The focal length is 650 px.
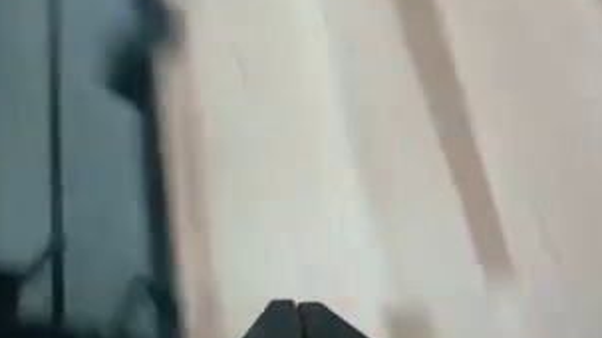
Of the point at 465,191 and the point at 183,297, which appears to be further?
the point at 183,297

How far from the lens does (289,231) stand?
9.49 inches

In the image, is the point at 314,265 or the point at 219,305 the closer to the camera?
the point at 314,265

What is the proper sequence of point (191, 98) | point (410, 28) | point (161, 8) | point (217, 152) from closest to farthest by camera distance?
1. point (410, 28)
2. point (217, 152)
3. point (191, 98)
4. point (161, 8)

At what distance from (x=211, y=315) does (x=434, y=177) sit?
0.108 meters

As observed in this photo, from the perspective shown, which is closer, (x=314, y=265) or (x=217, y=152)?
(x=314, y=265)

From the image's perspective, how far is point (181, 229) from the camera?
0.281 m

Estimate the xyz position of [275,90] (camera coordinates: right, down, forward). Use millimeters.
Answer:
(-11, -31, 264)

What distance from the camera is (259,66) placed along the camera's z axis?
0.897 feet

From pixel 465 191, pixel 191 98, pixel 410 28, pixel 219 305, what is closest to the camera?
pixel 465 191

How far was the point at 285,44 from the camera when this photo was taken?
26.7 centimetres

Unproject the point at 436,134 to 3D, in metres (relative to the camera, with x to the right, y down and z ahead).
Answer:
(0.042, -0.011, 0.212)

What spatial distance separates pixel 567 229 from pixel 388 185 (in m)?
0.059

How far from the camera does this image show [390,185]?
0.218 m

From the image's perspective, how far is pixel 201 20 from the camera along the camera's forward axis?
1.008 feet

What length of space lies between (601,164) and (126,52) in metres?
0.236

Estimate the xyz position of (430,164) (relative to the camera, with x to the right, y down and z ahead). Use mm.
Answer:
(40, -1, 210)

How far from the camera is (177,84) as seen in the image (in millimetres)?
309

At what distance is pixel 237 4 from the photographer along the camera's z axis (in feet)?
0.962

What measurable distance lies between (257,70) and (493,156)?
11.4 centimetres

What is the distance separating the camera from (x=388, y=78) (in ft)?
0.752

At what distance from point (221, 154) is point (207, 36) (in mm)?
62

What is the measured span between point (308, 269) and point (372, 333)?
35 mm
